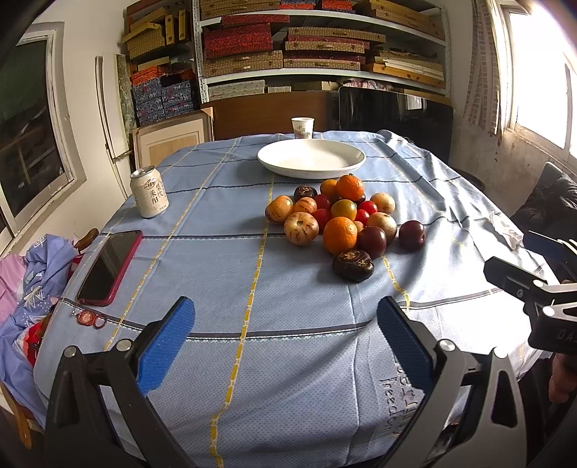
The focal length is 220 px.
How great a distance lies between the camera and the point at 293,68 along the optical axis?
1.170m

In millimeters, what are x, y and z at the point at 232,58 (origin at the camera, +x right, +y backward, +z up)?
(-350, -1081, 1183)

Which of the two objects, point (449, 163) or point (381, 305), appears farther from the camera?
point (449, 163)

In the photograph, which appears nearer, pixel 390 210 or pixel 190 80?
pixel 390 210

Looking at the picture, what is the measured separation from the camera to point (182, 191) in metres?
0.459

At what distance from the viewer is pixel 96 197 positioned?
1.030 meters

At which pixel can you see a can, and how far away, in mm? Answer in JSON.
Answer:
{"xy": [149, 193], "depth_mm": 352}

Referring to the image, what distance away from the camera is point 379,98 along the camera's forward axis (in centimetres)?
118.9

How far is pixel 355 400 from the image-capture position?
0.412 ft

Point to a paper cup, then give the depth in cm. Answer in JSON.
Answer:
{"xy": [303, 128], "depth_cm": 64.5}

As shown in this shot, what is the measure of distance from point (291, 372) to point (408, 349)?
0.370 feet

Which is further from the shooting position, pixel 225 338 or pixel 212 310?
pixel 212 310

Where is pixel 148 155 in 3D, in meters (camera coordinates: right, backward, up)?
(-1.009, -1.335, 0.604)

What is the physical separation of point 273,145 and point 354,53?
1309 mm

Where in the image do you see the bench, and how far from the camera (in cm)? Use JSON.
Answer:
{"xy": [216, 273], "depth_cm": 26.4}

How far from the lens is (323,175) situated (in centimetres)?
42.2

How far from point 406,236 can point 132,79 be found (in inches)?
79.98

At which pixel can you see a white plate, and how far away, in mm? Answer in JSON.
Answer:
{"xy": [311, 158], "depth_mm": 551}

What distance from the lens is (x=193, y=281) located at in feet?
0.831

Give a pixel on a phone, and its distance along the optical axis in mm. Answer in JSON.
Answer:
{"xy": [109, 266], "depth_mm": 266}

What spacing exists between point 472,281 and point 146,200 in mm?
545

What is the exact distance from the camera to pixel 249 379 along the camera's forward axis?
15.0 cm
